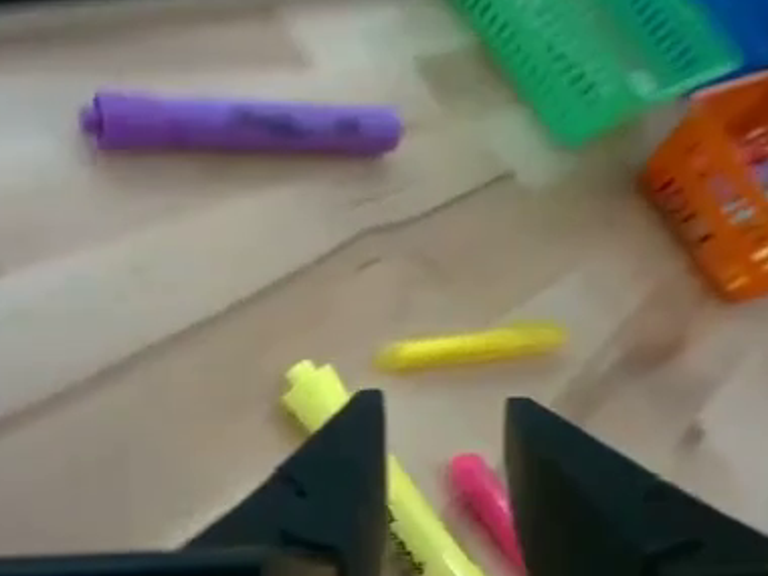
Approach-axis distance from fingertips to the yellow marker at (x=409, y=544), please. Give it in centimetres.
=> 6.4 centimeters
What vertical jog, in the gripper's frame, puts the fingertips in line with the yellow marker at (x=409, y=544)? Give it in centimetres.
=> 7.8 centimeters down
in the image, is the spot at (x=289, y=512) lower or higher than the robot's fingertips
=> lower
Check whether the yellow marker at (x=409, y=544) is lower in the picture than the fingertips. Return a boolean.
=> true
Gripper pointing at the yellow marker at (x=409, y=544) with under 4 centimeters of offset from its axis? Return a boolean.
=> false
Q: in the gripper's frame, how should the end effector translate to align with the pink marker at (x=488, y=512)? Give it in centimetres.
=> 2.1 centimeters to the right, 8.4 centimeters down
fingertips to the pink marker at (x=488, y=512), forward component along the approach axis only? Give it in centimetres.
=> 8.7 centimeters
